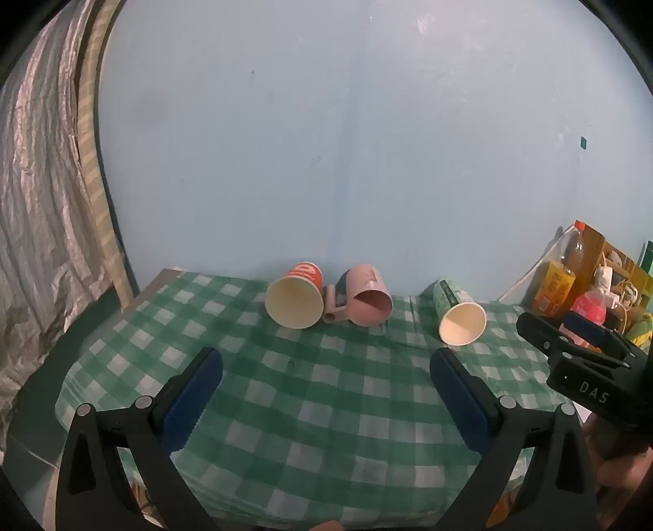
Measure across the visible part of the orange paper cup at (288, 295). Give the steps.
True size ≈ 8.5 cm
Endpoints: (265, 297), (321, 294)
Apparent size = √((321 − 265)² + (297 − 294)²) = 56 px
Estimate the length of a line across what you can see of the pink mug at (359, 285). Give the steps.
True size ≈ 10.7 cm
Endpoints: (356, 324), (362, 264)
Apparent size = √((362 − 356)² + (324 − 264)²) = 60 px
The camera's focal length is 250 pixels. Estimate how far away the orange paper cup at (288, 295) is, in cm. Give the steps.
Distance = focal length × true size / apparent size = 250 × 8.5 / 56 = 37.9 cm
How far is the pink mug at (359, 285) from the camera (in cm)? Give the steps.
Distance = focal length × true size / apparent size = 250 × 10.7 / 60 = 44.6 cm
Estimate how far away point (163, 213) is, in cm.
42.7
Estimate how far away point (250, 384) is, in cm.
28.2
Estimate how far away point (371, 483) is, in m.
0.187
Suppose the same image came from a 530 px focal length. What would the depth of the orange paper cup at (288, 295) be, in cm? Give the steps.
Distance = focal length × true size / apparent size = 530 × 8.5 / 56 = 80.4 cm
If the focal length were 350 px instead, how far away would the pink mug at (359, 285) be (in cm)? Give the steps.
Distance = focal length × true size / apparent size = 350 × 10.7 / 60 = 62.4 cm
